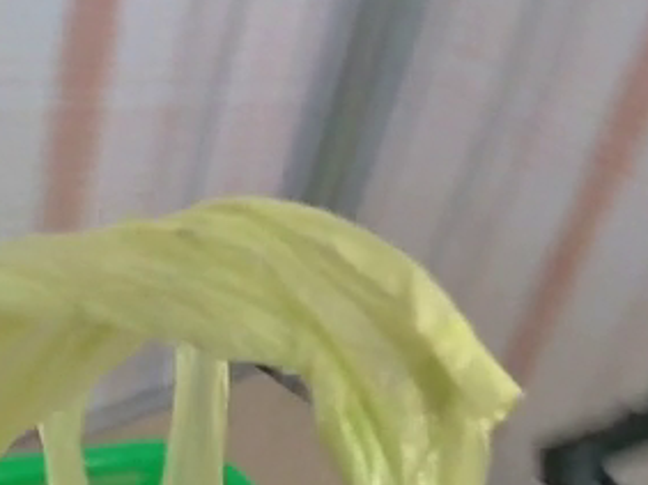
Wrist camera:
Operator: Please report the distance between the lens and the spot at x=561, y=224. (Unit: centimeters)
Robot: 78.5
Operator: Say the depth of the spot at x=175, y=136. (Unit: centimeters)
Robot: 75.5
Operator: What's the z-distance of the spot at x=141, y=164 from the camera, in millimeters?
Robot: 738
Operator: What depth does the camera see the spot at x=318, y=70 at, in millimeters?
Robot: 857
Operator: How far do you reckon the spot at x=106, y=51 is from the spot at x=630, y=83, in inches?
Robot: 16.1
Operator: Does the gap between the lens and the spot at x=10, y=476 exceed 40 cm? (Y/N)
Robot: Y.
